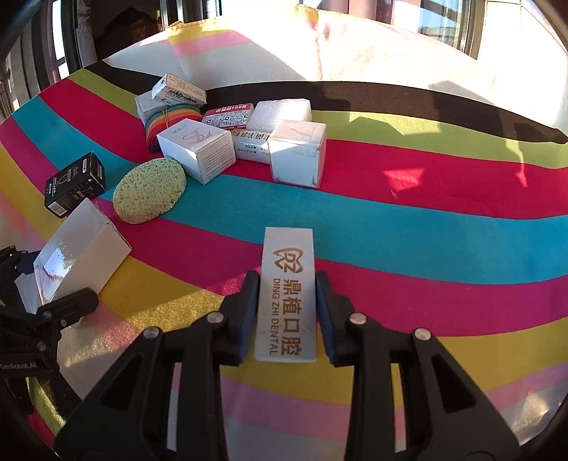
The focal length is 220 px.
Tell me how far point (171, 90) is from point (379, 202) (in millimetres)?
255

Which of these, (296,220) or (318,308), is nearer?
(318,308)

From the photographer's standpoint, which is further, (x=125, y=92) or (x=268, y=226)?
(x=125, y=92)

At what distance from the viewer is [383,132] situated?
0.627 ft

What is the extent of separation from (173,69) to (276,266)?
1.051ft

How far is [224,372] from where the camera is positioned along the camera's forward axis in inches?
3.61

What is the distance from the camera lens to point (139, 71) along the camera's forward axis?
9.40 inches

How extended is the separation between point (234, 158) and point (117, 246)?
12.9 cm

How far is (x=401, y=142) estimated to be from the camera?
185 millimetres

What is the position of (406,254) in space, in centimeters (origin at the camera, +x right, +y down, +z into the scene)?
(8.4, 2.3, 13.7)

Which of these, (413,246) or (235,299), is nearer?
(235,299)

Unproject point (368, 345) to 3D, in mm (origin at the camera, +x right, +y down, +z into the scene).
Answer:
(27, 42, 62)

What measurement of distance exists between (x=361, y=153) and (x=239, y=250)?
0.461 feet

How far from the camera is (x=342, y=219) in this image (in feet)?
0.516

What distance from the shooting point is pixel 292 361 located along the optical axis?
3.42 inches

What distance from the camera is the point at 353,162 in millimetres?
189

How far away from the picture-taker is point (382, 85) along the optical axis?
0.626 feet

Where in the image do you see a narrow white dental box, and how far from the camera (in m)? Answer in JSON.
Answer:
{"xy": [288, 262], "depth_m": 0.118}
